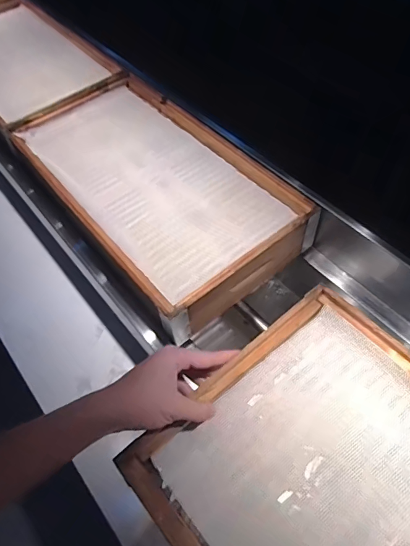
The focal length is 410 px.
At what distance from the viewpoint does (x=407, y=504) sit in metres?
0.378

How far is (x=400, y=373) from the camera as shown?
0.437 metres

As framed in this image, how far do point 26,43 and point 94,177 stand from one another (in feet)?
1.768

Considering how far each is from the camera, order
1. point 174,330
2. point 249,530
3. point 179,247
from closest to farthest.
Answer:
1. point 249,530
2. point 174,330
3. point 179,247

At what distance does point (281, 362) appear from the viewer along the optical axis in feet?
1.517

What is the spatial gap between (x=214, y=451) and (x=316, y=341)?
0.551ft

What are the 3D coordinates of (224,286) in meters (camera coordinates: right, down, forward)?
(0.029, 0.020, 0.609)

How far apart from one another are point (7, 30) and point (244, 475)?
1.217m

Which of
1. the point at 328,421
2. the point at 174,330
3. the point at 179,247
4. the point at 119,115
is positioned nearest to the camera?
the point at 328,421

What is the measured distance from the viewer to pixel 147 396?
1.294ft

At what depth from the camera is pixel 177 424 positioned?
1.372ft

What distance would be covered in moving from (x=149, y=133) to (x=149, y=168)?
0.310 feet

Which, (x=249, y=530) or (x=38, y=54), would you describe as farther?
(x=38, y=54)

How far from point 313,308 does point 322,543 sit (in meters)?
0.236

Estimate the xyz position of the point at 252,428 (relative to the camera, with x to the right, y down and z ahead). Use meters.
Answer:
(0.049, 0.161, 0.421)

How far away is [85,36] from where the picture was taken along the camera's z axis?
3.391 ft

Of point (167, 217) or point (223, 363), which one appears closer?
point (223, 363)

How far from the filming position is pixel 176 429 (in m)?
0.417

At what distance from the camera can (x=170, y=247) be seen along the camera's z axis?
2.186 ft

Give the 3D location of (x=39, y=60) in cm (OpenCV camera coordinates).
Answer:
(-40.0, -51.6, 99.8)

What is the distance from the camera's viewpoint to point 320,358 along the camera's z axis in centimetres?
46.2

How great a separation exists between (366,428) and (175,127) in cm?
64.5

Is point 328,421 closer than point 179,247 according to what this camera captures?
Yes
